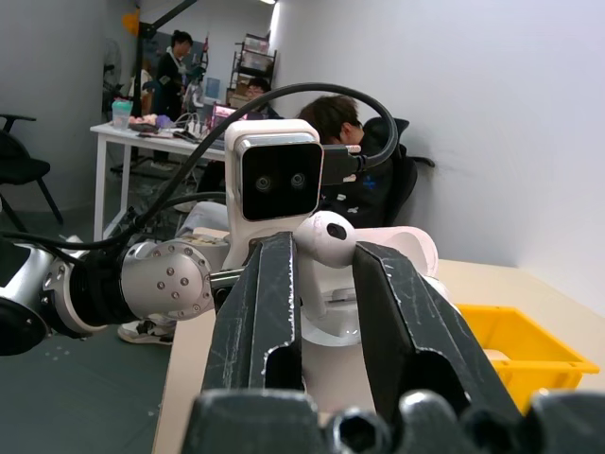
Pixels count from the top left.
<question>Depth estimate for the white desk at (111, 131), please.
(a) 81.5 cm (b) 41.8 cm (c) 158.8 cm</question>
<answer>c</answer>
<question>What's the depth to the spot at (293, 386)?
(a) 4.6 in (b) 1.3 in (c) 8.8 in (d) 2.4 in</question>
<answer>d</answer>
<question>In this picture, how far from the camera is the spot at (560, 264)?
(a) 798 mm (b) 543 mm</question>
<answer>a</answer>
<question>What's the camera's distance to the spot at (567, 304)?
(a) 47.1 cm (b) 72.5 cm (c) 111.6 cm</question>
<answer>b</answer>
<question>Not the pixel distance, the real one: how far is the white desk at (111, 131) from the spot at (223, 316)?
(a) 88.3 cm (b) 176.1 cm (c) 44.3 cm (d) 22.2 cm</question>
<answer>b</answer>
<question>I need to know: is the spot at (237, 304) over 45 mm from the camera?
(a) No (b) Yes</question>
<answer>b</answer>
